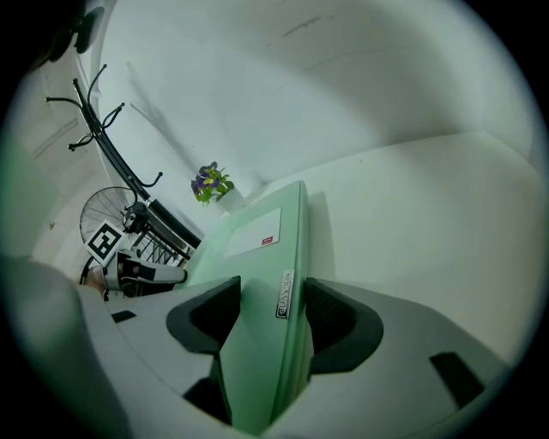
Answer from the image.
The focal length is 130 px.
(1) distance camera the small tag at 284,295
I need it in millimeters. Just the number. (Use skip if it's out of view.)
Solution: 86
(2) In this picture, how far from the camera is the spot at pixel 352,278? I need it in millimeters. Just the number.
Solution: 115
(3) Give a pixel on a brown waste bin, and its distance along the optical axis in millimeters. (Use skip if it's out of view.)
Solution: skip
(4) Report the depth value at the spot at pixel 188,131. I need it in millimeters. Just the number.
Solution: 357
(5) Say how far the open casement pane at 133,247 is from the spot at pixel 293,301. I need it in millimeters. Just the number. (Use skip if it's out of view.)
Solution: skip
